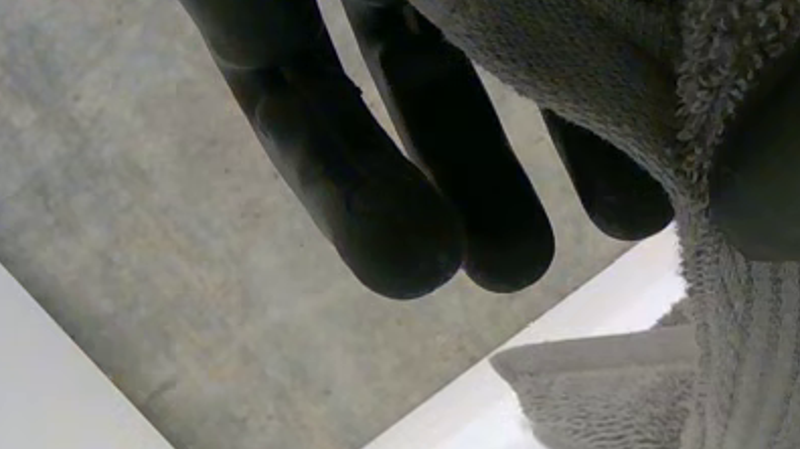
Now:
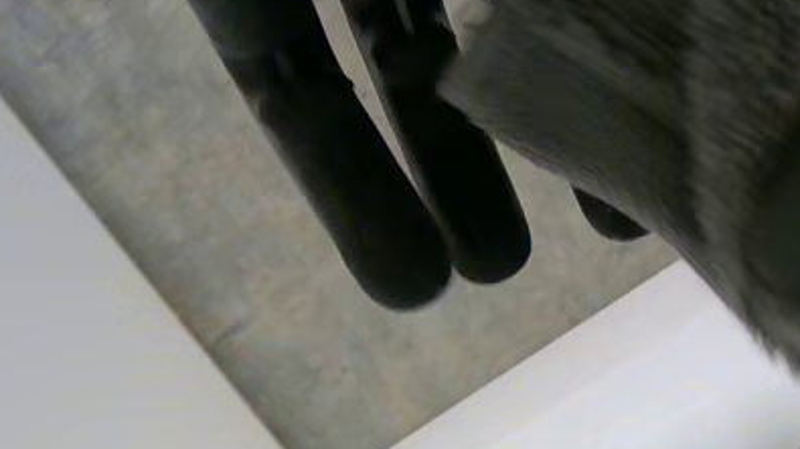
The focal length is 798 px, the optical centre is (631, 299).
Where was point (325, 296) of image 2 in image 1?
[248, 353]
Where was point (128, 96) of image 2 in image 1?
[57, 186]
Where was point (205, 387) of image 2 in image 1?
[142, 441]
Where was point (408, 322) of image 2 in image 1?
[325, 371]
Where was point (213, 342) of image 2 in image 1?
[145, 401]
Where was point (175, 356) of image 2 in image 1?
[113, 416]
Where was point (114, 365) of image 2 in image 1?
[63, 426]
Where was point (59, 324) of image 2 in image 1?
[12, 394]
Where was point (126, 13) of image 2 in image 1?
[54, 113]
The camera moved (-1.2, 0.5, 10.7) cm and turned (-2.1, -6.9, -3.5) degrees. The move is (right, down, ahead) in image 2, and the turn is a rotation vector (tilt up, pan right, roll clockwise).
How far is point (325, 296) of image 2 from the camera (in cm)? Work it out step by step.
Match in image 1: (248, 353)
Lens distortion: small
With the camera's turn undone = (248, 353) rotated by (2.1, 6.9, 3.5) degrees = (359, 302)
Shift in x = 359 − 325 = 34 px
Pixels from centre = 359 − 631 = -272 px
Depth = (focal length × move right − pixels from centre × move ahead) / shift = (798 × (-1.2) − (-272) × 10.7) / 34 = (-957.6 − (-2910.4)) / 34 = 1952.8 / 34 = 57.4 cm
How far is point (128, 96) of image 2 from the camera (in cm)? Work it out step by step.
Match in image 1: (57, 186)
Lens distortion: small
With the camera's turn undone = (57, 186) rotated by (2.1, 6.9, 3.5) degrees = (197, 136)
Shift in x = 197 − 128 = 69 px
Pixels from centre = 197 − 631 = -434 px
Depth = (focal length × move right − pixels from centre × move ahead) / shift = (798 × (-1.2) − (-434) × 10.7) / 69 = (-957.6 − (-4643.8)) / 69 = 3686.2 / 69 = 53.4 cm
